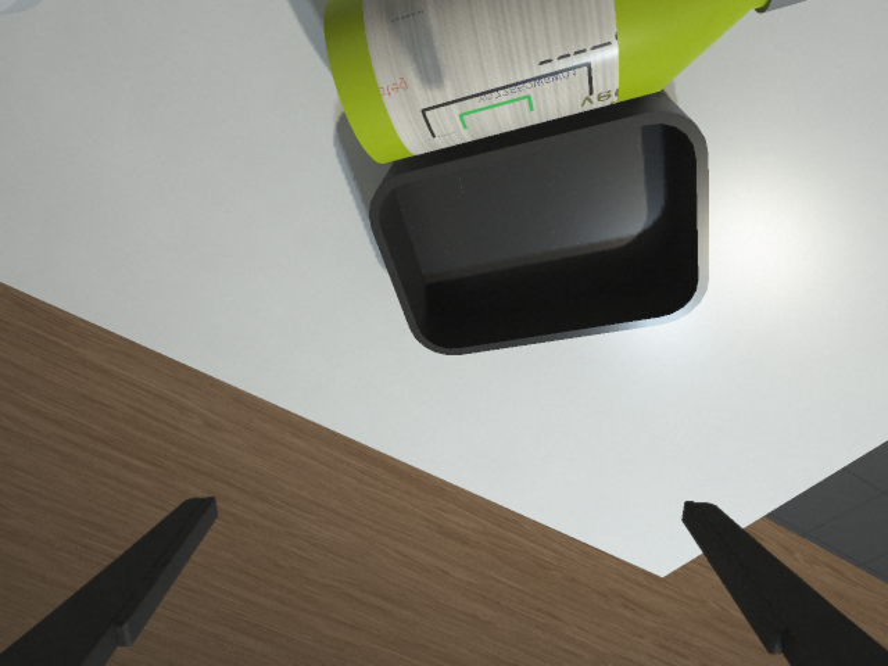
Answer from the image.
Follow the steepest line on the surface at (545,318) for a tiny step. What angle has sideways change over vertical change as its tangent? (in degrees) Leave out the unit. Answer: 0
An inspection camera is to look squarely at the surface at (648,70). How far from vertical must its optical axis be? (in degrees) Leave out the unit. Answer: 36
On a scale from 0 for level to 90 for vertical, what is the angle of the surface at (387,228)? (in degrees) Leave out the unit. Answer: 88
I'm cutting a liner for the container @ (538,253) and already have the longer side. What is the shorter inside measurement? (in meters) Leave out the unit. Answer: 0.089
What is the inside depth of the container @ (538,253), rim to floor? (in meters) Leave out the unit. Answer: 0.036
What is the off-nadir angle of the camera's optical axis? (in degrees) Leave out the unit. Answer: 36
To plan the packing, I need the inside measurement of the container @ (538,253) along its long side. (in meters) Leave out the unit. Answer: 0.132
